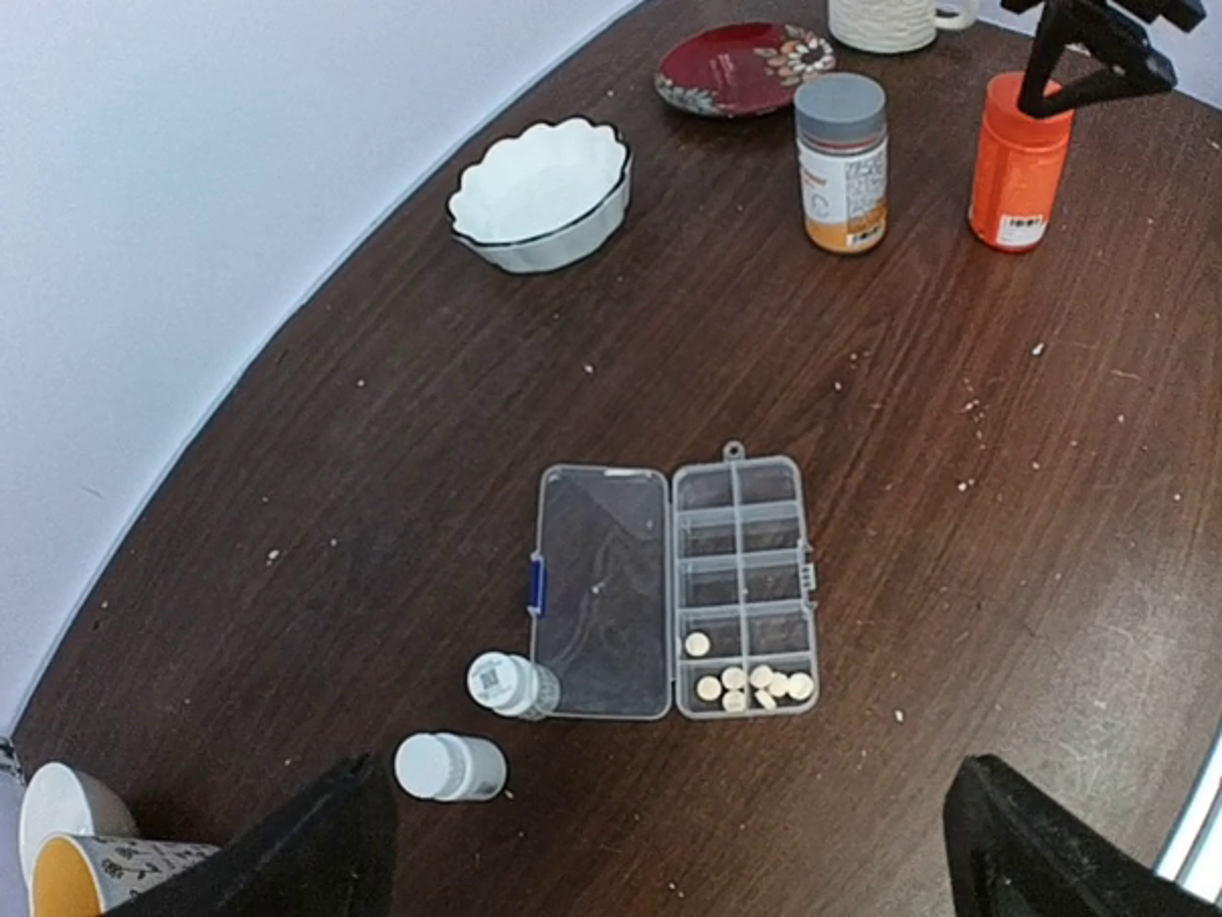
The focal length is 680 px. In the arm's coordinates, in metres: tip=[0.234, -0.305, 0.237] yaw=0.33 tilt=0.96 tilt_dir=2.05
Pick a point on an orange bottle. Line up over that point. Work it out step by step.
Orange bottle: at (1022, 148)
Going straight down, the gripper lands at: (776, 807)
Error right in the picture ≈ 0.173 m
Error up in the picture ≈ 0.308 m
Picture right, in the arm's axes = (cos(yaw), sin(yaw)) = (cos(0.33), sin(0.33)) = (0.946, 0.324)
Picture up, in the arm's axes = (-sin(yaw), cos(yaw)) = (-0.324, 0.946)
Move = error right * picture right + error up * picture up = 0.173 * (0.946, 0.324) + 0.308 * (-0.324, 0.946) = (0.064, 0.347) m
Goal = tip + move = (0.234, -0.305) + (0.064, 0.347) = (0.298, 0.042) m
Length of the move = sqrt(0.064^2 + 0.347^2) = 0.353 m
Lined up before moving (within 0.02 m)? 0.353 >= 0.02, so no
